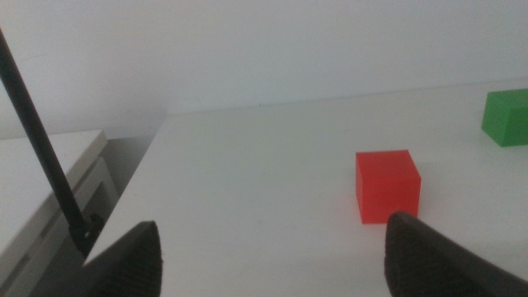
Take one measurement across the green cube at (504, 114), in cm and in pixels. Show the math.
Actual size ≈ 6.8 cm
Opposite edges: (504, 91), (504, 145)
Size in the image = 145 − 91 = 54 px
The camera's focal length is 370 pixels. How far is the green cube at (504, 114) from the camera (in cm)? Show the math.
Distance from the camera = focal length × actual size ÷ size in the image = 370 × 6.8 ÷ 54 = 46.6 cm
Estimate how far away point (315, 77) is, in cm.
62.4
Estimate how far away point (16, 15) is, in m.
0.586
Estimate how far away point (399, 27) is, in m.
0.581
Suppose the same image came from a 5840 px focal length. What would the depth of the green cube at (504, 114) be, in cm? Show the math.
Distance from the camera = focal length × actual size ÷ size in the image = 5840 × 6.8 ÷ 54 = 735.4 cm
